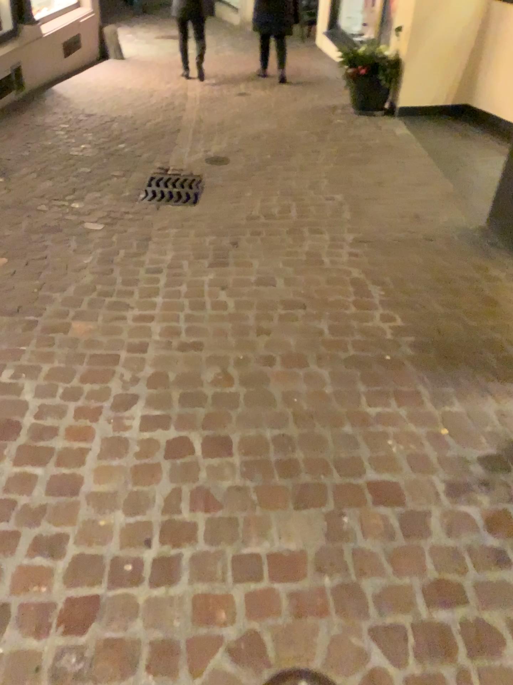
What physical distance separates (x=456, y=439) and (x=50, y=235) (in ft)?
7.61

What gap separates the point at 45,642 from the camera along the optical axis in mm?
1217

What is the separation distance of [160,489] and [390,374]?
0.96m

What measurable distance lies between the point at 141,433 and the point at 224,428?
27cm

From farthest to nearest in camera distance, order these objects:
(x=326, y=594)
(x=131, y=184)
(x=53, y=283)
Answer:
(x=131, y=184)
(x=53, y=283)
(x=326, y=594)

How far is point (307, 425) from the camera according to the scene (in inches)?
72.3

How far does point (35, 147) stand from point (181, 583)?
400cm

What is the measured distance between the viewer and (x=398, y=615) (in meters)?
1.29

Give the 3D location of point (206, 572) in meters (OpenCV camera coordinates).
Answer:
(-0.12, 0.58, 1.38)

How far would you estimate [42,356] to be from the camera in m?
2.11

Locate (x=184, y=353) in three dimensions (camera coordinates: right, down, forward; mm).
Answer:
(-276, 70, 2172)

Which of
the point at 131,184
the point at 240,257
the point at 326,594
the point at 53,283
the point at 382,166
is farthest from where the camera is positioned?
the point at 382,166

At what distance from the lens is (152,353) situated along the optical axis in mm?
2164

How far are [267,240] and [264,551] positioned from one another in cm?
199

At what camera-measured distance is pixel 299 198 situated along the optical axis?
3.70m

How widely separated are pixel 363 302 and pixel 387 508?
1173 mm

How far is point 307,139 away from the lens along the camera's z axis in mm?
4973

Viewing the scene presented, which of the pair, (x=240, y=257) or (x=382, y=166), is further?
(x=382, y=166)

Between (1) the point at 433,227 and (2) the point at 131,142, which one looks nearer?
(1) the point at 433,227

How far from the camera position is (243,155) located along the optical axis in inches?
178

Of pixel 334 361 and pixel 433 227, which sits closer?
pixel 334 361

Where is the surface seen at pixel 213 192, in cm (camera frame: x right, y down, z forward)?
(-28, -96, 377)

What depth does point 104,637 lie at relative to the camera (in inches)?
48.5
